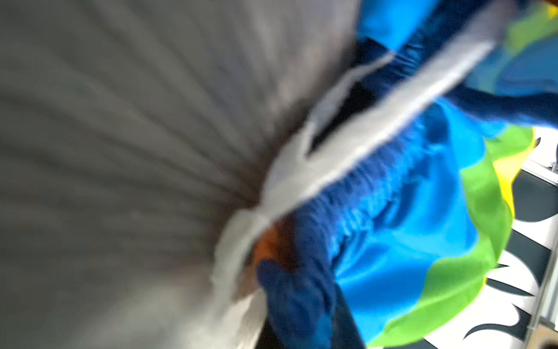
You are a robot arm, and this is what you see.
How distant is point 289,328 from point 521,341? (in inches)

31.4

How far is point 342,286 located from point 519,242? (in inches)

29.5

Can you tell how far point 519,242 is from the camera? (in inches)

25.4

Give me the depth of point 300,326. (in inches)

2.7

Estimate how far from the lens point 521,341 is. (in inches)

23.9

